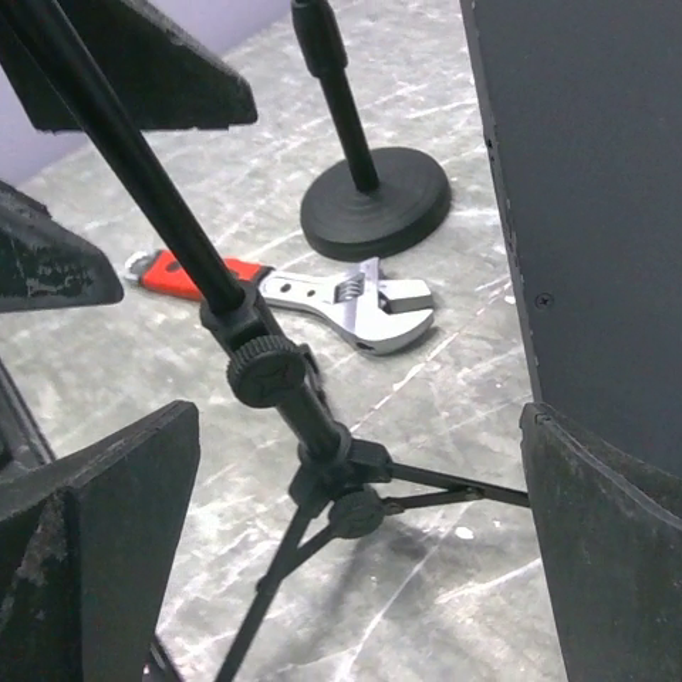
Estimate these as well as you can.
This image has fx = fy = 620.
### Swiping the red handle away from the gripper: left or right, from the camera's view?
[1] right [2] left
[2]

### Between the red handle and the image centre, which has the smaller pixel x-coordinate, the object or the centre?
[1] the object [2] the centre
[1]

